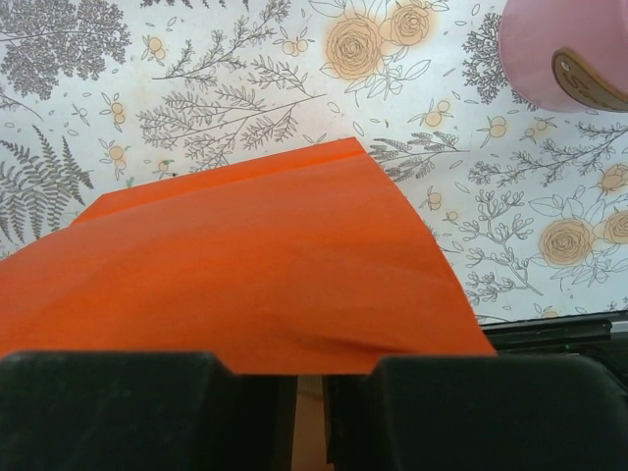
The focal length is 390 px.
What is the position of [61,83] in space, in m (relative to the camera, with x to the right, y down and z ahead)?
(-0.209, -0.128, 0.314)

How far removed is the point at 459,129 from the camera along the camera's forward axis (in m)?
0.284

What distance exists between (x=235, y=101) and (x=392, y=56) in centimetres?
12.3

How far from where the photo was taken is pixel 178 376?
33 mm

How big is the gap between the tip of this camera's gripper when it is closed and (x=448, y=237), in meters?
0.195

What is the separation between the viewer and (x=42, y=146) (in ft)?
1.091

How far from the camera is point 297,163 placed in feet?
0.930

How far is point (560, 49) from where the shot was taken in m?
0.188

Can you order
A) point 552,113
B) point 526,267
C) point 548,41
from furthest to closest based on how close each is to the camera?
point 526,267 → point 552,113 → point 548,41

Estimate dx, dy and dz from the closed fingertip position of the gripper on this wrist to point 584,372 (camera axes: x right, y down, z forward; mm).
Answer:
(25, -8, -116)

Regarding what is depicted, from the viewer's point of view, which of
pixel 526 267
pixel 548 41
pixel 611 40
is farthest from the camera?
pixel 526 267

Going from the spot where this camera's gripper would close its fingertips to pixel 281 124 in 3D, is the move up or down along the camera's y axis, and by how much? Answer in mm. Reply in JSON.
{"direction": "up", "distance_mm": 109}

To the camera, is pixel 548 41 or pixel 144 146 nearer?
pixel 548 41

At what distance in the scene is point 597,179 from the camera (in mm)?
281

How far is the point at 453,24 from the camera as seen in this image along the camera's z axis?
265 mm

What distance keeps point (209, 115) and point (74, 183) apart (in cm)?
14.3

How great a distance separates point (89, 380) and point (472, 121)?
30.0 centimetres

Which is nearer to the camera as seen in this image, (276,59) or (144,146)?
(276,59)

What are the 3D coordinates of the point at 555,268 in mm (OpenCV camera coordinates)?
(193, 23, 305)

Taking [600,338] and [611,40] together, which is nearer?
[611,40]

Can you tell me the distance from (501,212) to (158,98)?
0.938 ft

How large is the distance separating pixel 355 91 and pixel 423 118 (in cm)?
5.4

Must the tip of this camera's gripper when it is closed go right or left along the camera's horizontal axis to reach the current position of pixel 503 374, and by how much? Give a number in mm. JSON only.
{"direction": "right", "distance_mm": 18}

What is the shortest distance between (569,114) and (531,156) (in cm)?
3.7

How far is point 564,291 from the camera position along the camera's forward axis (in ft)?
1.014

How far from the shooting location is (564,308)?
0.313 m

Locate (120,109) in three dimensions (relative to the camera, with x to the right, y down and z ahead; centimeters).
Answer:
(-15.9, -10.7, 31.4)
